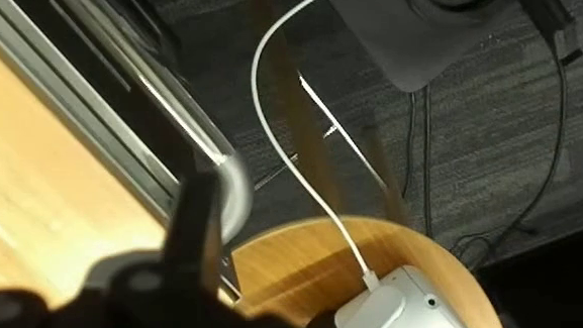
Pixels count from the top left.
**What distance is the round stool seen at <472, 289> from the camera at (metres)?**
Approximately 0.8 m

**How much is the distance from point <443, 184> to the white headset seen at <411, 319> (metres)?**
Approximately 1.2 m

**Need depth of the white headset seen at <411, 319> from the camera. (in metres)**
Approximately 0.6 m

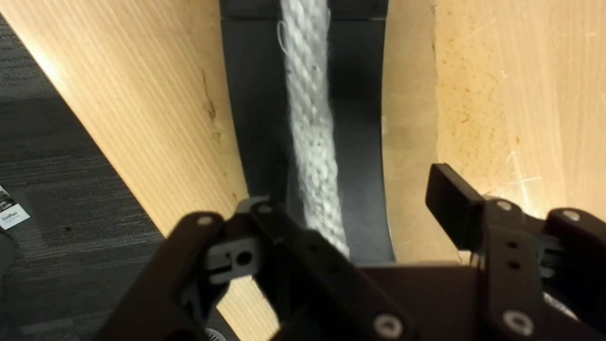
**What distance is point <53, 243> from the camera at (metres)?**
Approximately 1.0 m

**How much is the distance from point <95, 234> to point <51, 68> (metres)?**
Approximately 1.0 m

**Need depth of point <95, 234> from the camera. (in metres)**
Approximately 1.1 m

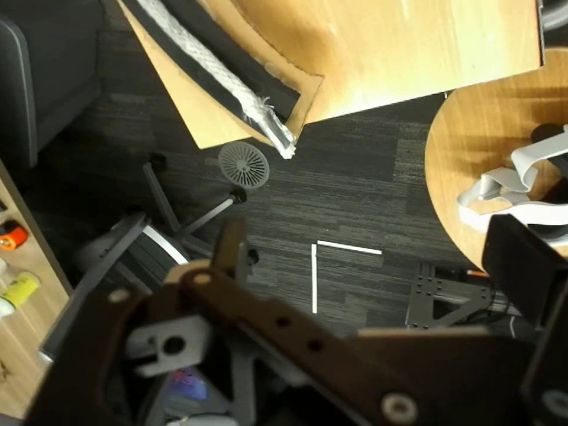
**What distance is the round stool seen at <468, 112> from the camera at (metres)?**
Approximately 0.6 m

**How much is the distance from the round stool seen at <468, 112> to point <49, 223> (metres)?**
Approximately 2.2 m

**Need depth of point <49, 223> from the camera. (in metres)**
Approximately 2.3 m

